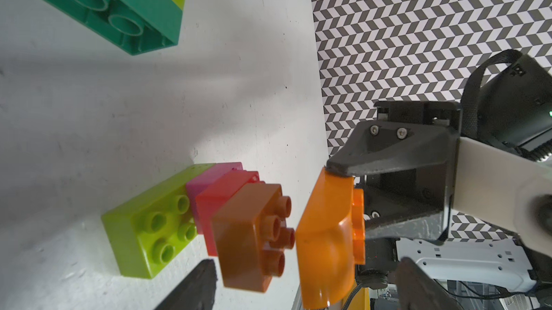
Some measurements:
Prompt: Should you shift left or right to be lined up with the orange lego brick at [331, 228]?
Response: Right.

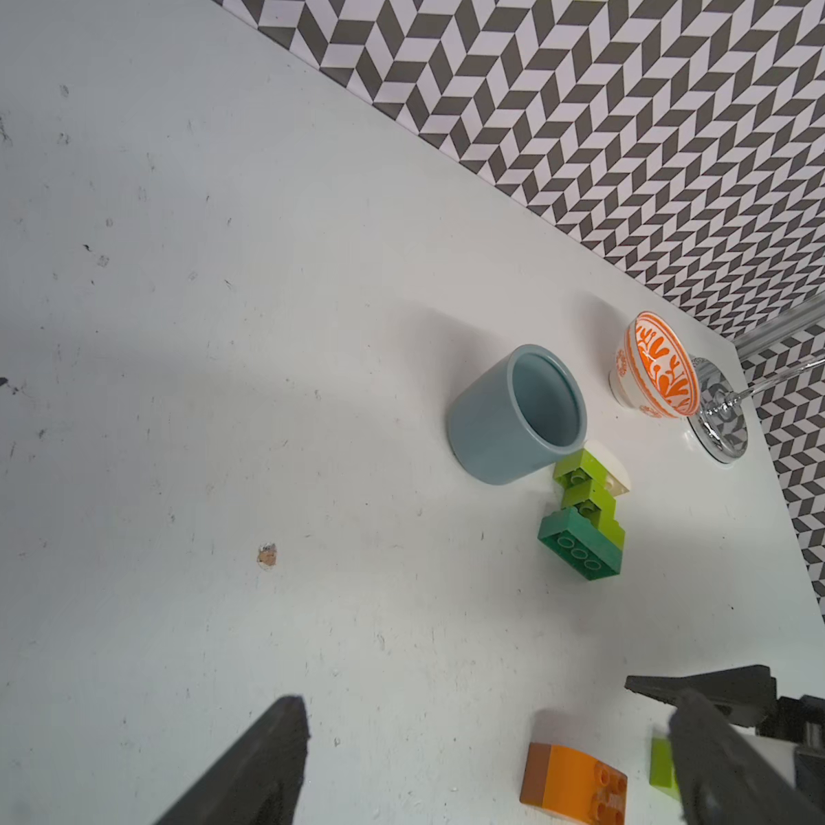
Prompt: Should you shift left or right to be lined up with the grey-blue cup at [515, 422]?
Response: Right.

